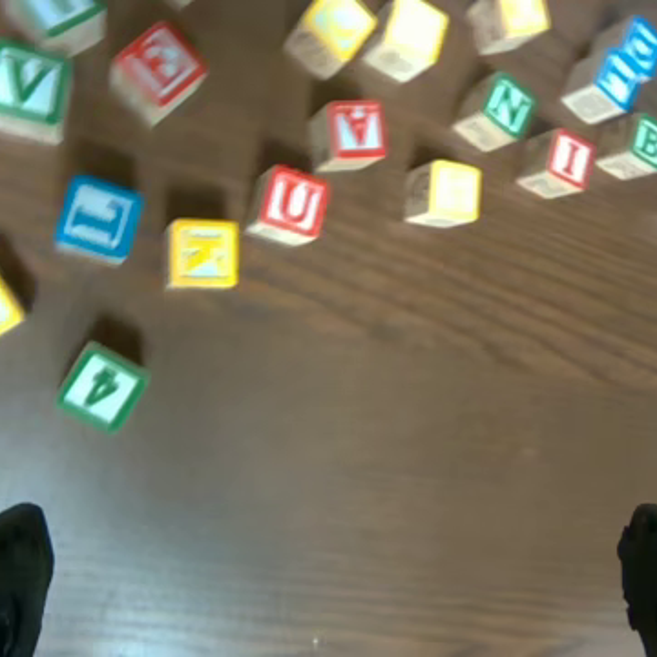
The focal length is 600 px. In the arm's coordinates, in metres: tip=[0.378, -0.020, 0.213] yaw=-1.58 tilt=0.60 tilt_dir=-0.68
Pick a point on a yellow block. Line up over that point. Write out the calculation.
Yellow block: pixel (203, 238)
Where the gripper would land: (155, 395)
Gap right in the picture ≈ 0.017 m
Gap up in the picture ≈ 0.076 m
Picture right, in the arm's axes = (cos(yaw), sin(yaw)) = (cos(-1.58), sin(-1.58)) = (-0.009, -1.000)
Picture up, in the arm's axes = (-sin(yaw), cos(yaw)) = (1.000, -0.009)
Move = gap right · picture right + gap up · picture up = 0.017 · (-0.009, -1.000) + 0.076 · (1.000, -0.009) = (0.076, -0.018) m
Target = tip + move = (0.378, -0.020) + (0.076, -0.018) = (0.454, -0.038) m
Distance to move = √(0.076² + (-0.018)²) = 0.078 m
Lined up to begin with (within 0.02 m)? 0.078 ≥ 0.02, so no
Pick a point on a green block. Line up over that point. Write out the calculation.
Green block: pixel (104, 384)
Where the gripper would land: (155, 395)
Gap right in the picture ≈ -0.025 m
Gap up in the picture ≈ 0.009 m
Picture right, in the arm's axes = (cos(yaw), sin(yaw)) = (cos(-1.58), sin(-1.58)) = (-0.009, -1.000)
Picture up, in the arm's axes = (-sin(yaw), cos(yaw)) = (1.000, -0.009)
Move = gap right · picture right + gap up · picture up = -0.025 · (-0.009, -1.000) + 0.009 · (1.000, -0.009) = (0.009, 0.025) m
Target = tip + move = (0.378, -0.020) + (0.009, 0.025) = (0.387, 0.005) m
Distance to move = √(0.009² + 0.025²) = 0.027 m
Lined up to begin with (within 0.02 m)? 0.027 ≥ 0.02, so no
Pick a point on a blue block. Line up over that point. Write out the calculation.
Blue block: pixel (101, 207)
Where the gripper would land: (155, 395)
Gap right in the picture ≈ -0.027 m
Gap up in the picture ≈ 0.087 m
Picture right, in the arm's axes = (cos(yaw), sin(yaw)) = (cos(-1.58), sin(-1.58)) = (-0.009, -1.000)
Picture up, in the arm's axes = (-sin(yaw), cos(yaw)) = (1.000, -0.009)
Move = gap right · picture right + gap up · picture up = -0.027 · (-0.009, -1.000) + 0.087 · (1.000, -0.009) = (0.087, 0.026) m
Target = tip + move = (0.378, -0.020) + (0.087, 0.026) = (0.465, 0.006) m
Distance to move = √(0.087² + 0.026²) = 0.091 m
Lined up to begin with (within 0.02 m)? 0.091 ≥ 0.02, so no
